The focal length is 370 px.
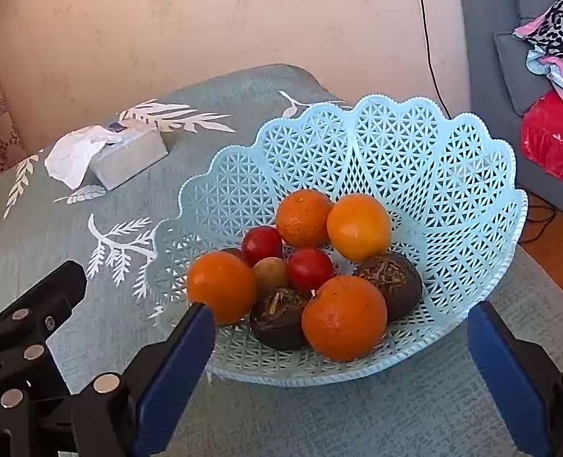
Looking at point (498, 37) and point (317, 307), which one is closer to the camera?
point (317, 307)

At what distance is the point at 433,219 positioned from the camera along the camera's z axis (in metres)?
0.22

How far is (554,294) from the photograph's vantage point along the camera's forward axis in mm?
163

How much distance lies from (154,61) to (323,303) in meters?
1.14

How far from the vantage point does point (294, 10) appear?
106.4cm

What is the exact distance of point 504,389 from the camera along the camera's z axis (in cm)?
7.6

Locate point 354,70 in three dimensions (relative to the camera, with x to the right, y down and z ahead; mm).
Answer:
(250, -565, 1224)

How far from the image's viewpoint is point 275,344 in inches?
7.14

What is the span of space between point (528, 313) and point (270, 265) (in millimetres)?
146

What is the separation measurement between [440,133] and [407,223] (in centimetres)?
6.5

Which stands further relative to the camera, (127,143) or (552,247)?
(552,247)

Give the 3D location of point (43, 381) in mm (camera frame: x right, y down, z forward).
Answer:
(-73, 46, 88)

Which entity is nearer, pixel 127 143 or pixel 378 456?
pixel 378 456

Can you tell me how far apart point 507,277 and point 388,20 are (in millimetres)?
1264

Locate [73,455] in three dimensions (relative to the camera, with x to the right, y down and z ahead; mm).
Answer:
(-132, 137, 168)

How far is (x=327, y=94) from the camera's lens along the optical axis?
0.48 m

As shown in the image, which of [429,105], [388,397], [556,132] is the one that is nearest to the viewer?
[388,397]

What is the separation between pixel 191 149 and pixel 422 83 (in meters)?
1.19

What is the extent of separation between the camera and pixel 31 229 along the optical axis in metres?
0.41

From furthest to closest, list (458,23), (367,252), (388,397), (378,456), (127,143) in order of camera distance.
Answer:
(458,23) > (127,143) > (367,252) > (388,397) > (378,456)

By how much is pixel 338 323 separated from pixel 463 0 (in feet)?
4.95

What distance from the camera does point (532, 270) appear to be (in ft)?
0.59

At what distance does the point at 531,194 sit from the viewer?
1.21 m
